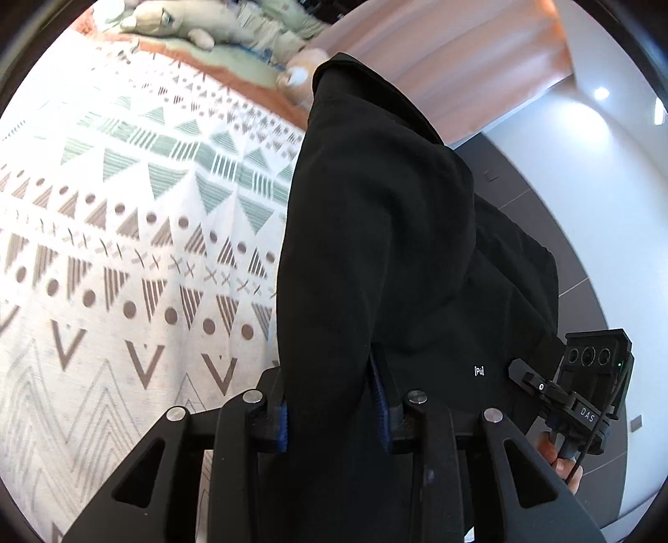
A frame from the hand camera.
Please tell me the depth of the patterned bed cover seen at <125, 250> as seen from the camera.
18.1 centimetres
